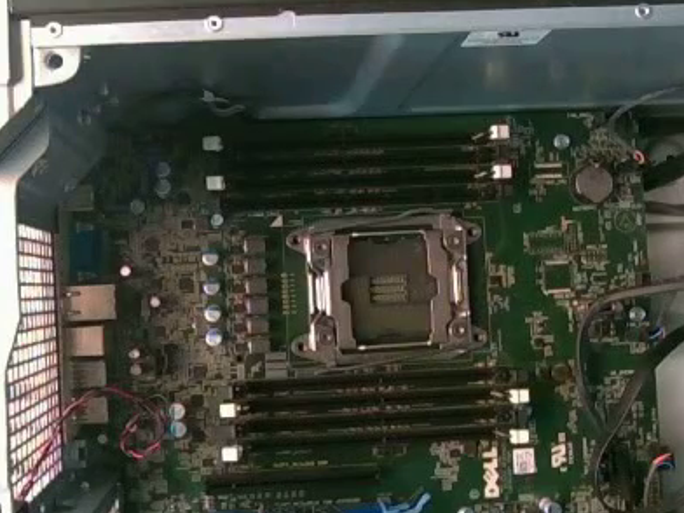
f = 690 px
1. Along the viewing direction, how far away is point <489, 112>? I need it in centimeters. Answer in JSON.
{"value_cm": 38}
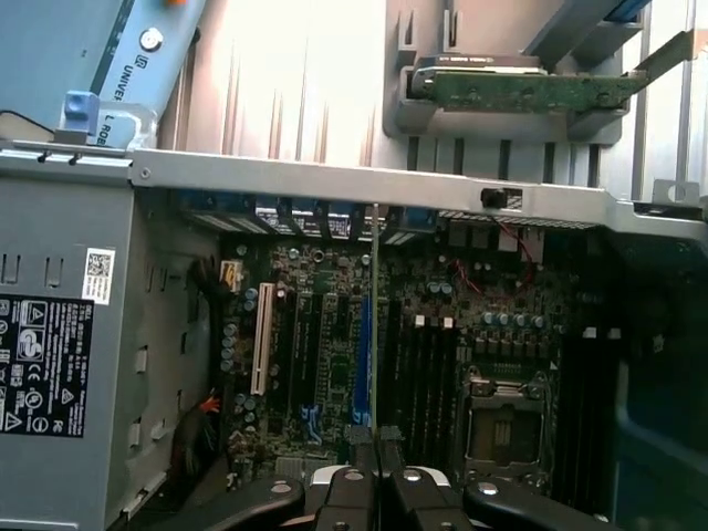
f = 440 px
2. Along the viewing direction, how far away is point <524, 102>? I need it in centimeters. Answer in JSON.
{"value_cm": 33}
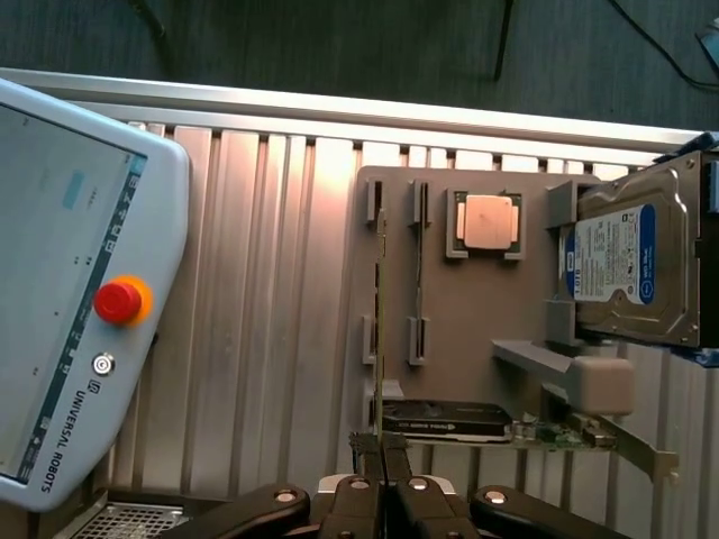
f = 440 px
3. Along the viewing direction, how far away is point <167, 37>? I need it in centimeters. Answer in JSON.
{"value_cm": 122}
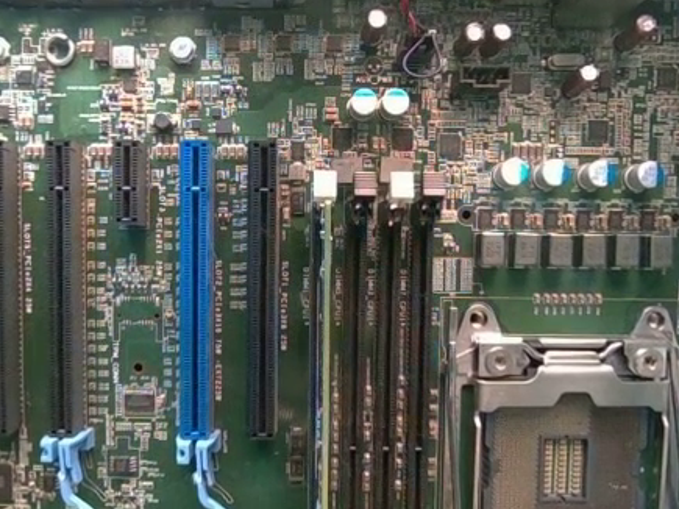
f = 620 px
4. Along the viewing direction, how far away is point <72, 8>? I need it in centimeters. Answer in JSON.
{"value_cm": 19}
